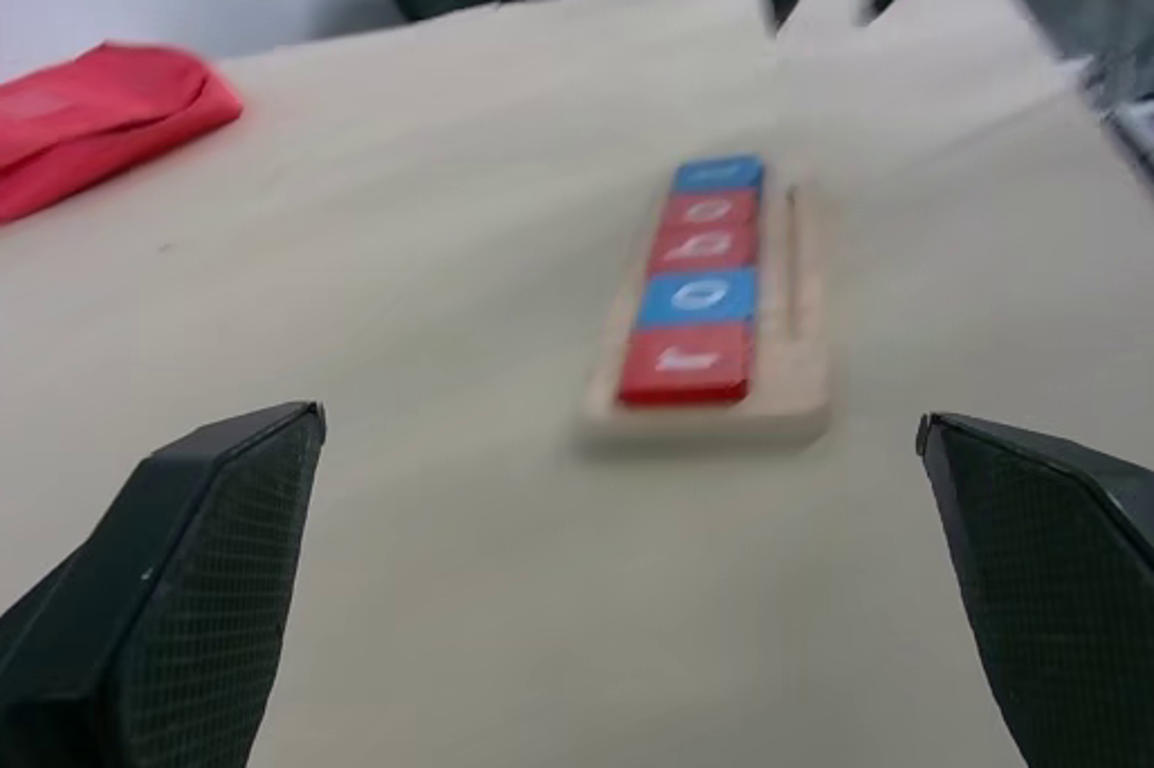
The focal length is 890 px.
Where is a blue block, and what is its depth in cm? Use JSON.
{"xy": [699, 295], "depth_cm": 25.9}
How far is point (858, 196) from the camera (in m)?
0.315
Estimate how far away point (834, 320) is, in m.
0.250
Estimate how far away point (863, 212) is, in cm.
30.5
